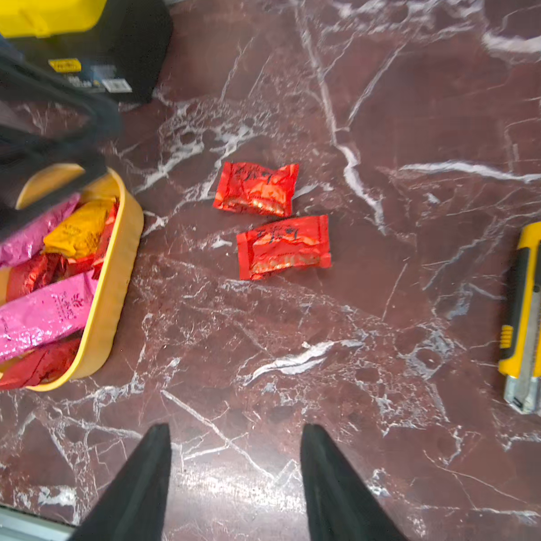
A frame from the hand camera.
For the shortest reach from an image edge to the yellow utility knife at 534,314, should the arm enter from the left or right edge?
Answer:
right
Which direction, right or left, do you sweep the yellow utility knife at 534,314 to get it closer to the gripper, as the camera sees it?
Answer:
left
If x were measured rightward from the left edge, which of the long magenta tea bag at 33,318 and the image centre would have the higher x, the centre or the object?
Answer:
the centre
